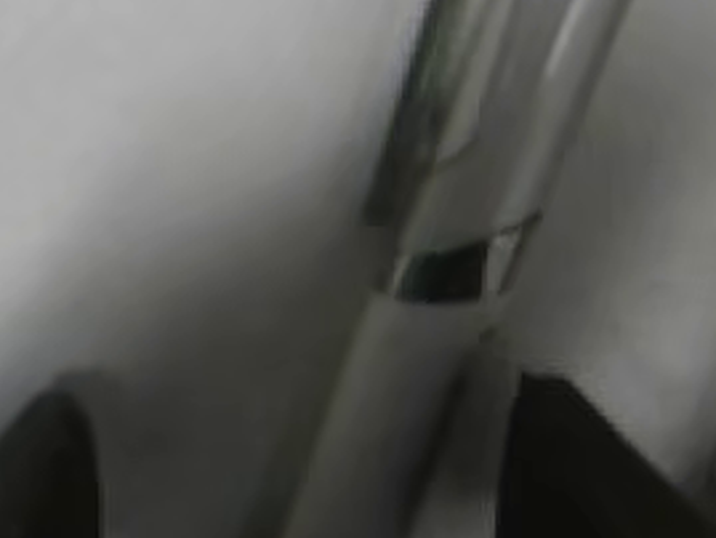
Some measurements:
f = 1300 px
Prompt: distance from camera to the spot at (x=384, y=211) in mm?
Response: 109 mm.

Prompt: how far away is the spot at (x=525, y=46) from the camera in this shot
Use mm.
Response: 100 mm.

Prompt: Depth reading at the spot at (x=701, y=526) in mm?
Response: 95 mm.

